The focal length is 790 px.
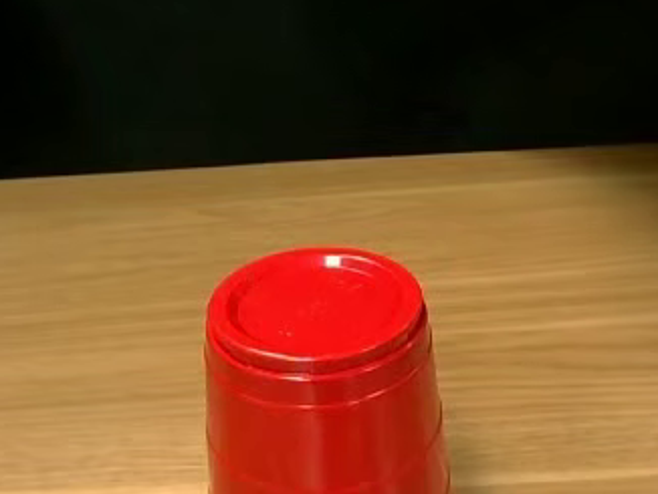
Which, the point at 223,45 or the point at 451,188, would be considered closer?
the point at 451,188

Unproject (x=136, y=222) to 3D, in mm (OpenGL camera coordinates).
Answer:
(-132, 16, -546)

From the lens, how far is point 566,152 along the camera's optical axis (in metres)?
0.611

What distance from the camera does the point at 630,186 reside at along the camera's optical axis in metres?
0.547

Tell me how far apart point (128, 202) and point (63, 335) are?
171 mm

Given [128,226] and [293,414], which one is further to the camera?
[128,226]

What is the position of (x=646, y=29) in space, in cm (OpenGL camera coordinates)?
(24.9, 17.0, -63.2)

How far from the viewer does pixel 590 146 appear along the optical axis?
61.7 cm

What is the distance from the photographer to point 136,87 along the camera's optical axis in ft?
2.183

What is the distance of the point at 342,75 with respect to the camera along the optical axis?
65.7cm

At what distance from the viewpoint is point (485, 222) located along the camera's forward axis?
20.21 inches

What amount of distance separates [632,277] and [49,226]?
14.94 inches

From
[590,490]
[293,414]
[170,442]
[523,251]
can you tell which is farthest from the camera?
[523,251]

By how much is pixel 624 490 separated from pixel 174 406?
0.199 meters

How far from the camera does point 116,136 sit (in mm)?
683

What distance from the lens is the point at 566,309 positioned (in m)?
0.417

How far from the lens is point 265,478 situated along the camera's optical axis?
0.214m

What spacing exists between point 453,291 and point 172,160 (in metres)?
0.340

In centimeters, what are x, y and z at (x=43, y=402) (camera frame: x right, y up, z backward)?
(-13.6, -7.4, -37.2)

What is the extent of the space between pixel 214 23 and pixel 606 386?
0.431 meters

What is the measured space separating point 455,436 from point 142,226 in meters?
0.289

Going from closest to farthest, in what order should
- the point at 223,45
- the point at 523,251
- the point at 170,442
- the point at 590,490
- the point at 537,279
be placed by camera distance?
the point at 590,490, the point at 170,442, the point at 537,279, the point at 523,251, the point at 223,45

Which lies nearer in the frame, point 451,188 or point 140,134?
point 451,188
